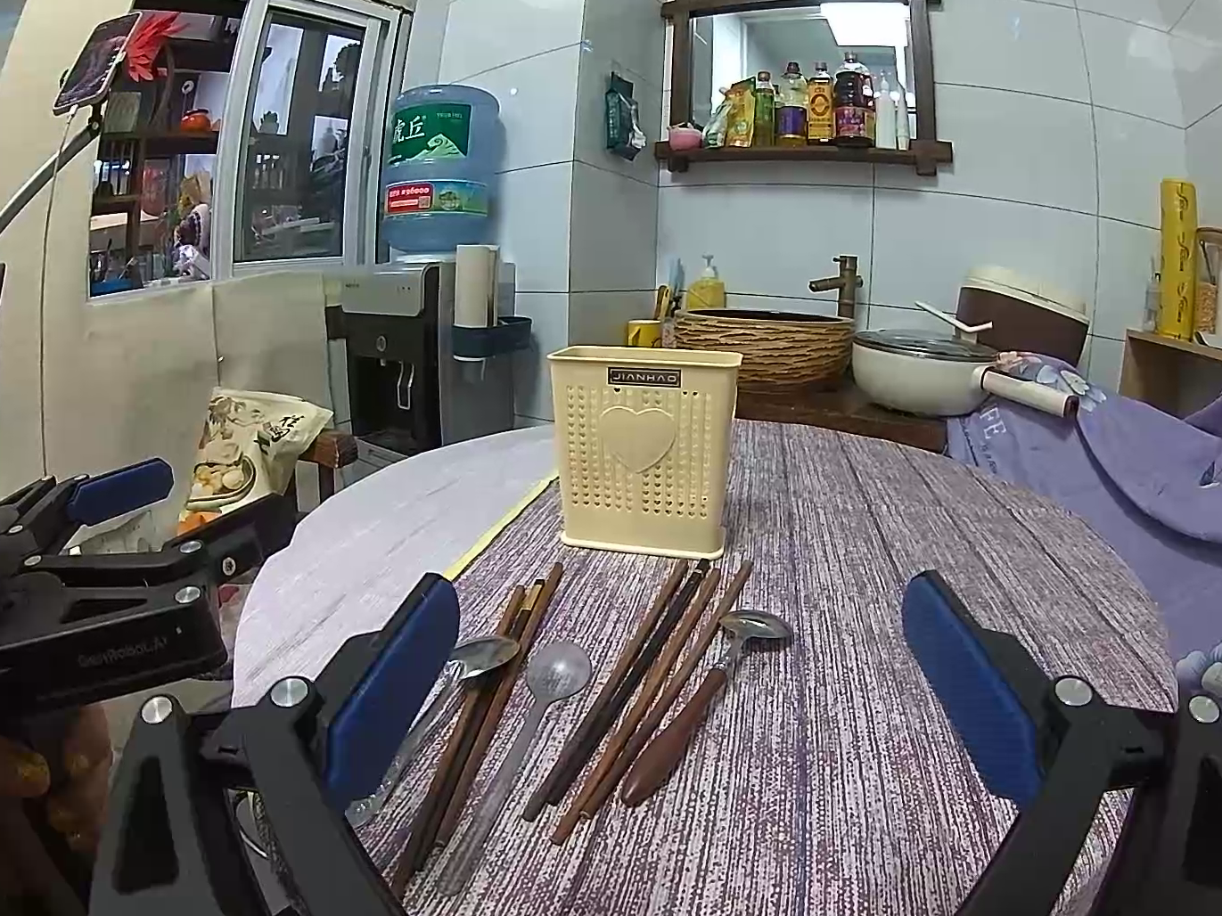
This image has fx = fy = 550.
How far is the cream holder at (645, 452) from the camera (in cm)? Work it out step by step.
Real size ≈ 13.4 cm
Edges: (554, 450), (729, 456)
Size in pixels = √((729 − 554)² + (456 − 450)²) = 175 px
Depth = focal length × real size / size in pixels = 550 × 13.4 / 175 = 42.1 cm
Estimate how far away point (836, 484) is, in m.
0.586
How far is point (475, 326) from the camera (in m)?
1.035
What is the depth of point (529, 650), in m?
0.298
